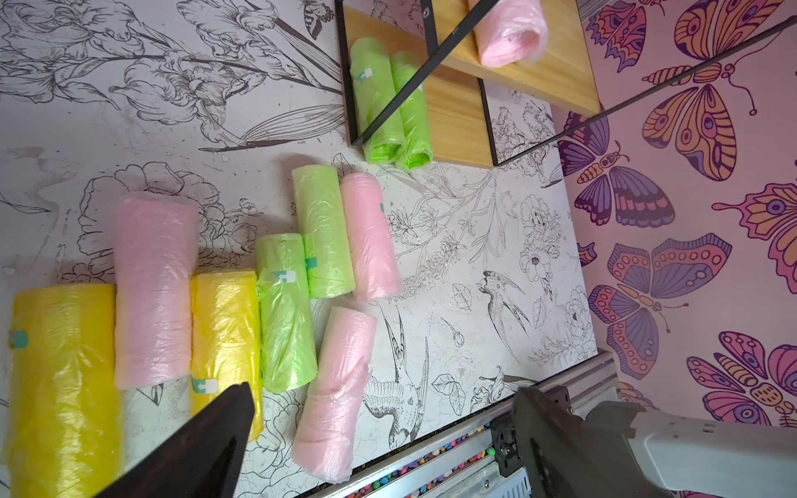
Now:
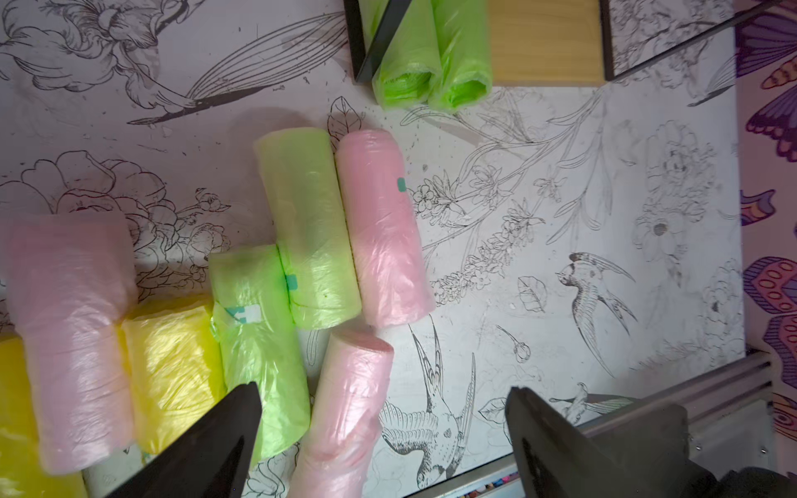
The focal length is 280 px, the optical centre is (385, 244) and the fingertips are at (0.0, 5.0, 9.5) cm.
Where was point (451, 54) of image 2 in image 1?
[411, 137]
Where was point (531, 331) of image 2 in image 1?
[463, 323]
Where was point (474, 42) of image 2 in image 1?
[423, 132]
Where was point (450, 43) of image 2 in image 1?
[410, 131]
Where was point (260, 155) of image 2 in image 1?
[295, 178]
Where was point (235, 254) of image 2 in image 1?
[280, 235]
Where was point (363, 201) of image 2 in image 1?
[359, 214]
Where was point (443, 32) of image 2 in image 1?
[406, 125]
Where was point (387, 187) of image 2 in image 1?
[374, 207]
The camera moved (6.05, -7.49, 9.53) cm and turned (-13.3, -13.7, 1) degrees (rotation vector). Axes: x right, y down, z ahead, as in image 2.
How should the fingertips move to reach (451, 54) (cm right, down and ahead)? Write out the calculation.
In image 1: (411, 137)
Lens distortion: small
Without the rotation = (411, 137) rotated by (13.3, 13.7, -1) degrees = (487, 43)
Shift in x = 487 - 451 = 36 px
Pixels from centre = 487 - 385 = 102 px
Depth = (focal length * move right - pixels from centre * move ahead) / shift = (280 * 6.05 - 102 * 9.53) / 36 = (1694 - 972.06) / 36 = 721.94 / 36 = 20.1 cm
Right of the camera ≈ 4.7 cm
Down from the camera ≈ -12.8 cm
From the fingertips = (right, down, depth) - fingertips = (4.7, -12.8, 20.1) - (0.0, 5.0, 9.5) = (4.7, -17.8, 10.6) cm
Between the fingers? no
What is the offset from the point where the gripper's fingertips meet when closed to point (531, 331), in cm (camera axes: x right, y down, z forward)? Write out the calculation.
In image 1: (463, 323)
Lens distortion: small
Without the rotation = (463, 323) rotated by (13.3, 13.7, -1) degrees = (538, 258)
Shift in y = 258 - 331 = -73 px
Pixels from centre = 258 - 244 = 14 px
Depth = (focal length * move down - pixels from centre * move ahead) / shift = (280 * (-7.49) - 14 * 9.53) / (-73) = (-2097.2 - 133.42) / (-73) = -2230.62 / (-73) = 30.6 cm
Right of the camera ≈ 16.1 cm
Down from the camera ≈ 8.9 cm
From the fingertips = (right, down, depth) - fingertips = (16.1, 8.9, 30.6) - (0.0, 5.0, 9.5) = (16.1, 3.9, 21.1) cm
Between the fingers? no
